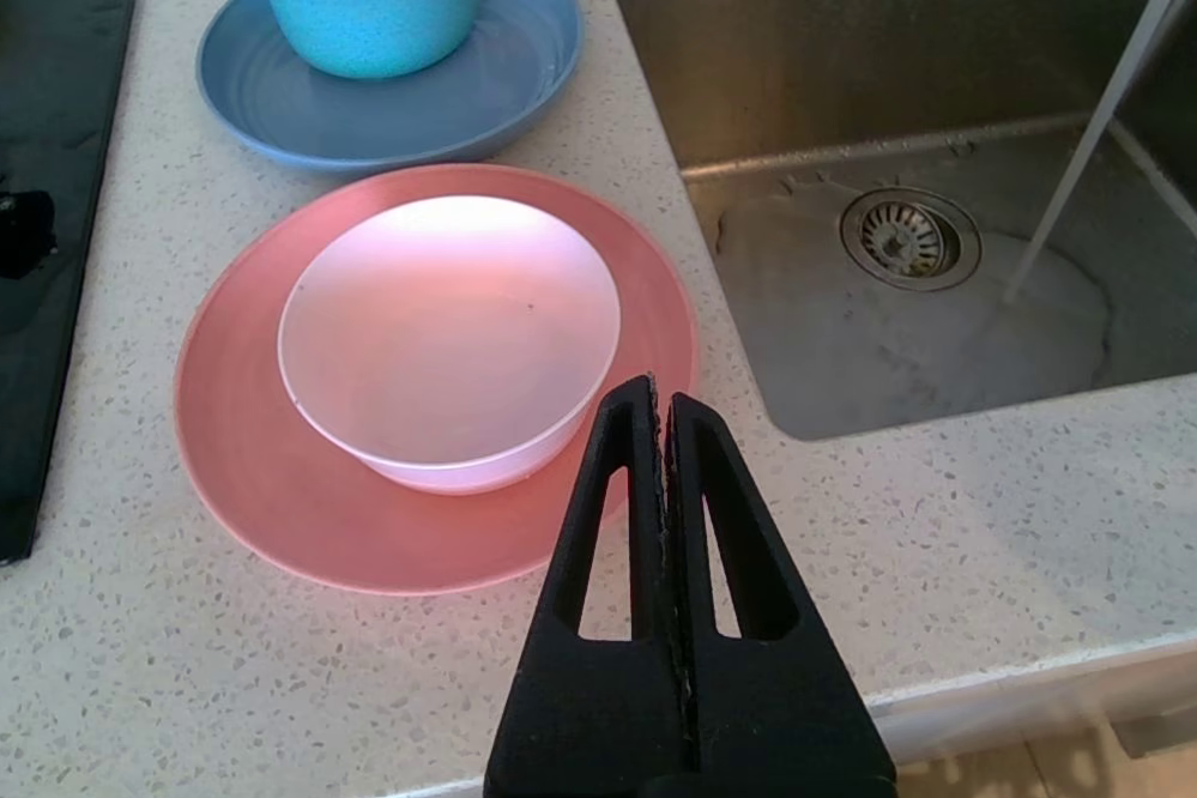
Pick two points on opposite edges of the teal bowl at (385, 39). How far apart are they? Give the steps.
Actual size: about 9.1 cm
Edges: (286, 39), (465, 39)
Size in pixels = 465 - 286 = 179 px
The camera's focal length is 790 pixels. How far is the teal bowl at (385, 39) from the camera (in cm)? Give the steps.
Depth = focal length * actual size / size in pixels = 790 * 9.1 / 179 = 40.2 cm
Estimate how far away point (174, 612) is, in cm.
29.3
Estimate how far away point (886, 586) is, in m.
0.29
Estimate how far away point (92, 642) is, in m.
0.29
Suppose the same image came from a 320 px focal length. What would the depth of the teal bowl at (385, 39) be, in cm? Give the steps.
Depth = focal length * actual size / size in pixels = 320 * 9.1 / 179 = 16.3 cm
